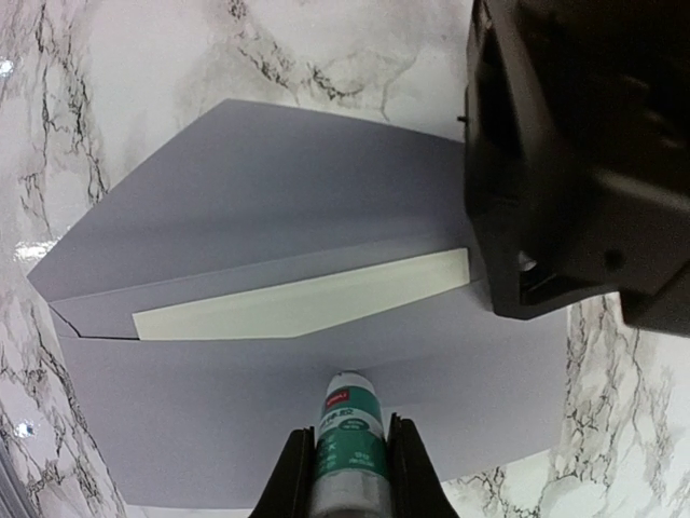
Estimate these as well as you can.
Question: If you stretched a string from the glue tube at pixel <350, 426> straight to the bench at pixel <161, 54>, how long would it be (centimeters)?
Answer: 14.5cm

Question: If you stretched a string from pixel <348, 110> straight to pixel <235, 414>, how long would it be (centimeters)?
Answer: 12.4cm

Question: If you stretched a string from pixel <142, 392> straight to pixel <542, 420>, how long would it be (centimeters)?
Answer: 17.6cm

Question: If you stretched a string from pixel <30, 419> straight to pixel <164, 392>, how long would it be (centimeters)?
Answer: 9.9cm

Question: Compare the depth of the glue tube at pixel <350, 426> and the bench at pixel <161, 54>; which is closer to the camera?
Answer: The glue tube

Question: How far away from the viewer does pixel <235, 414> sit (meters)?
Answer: 0.137m

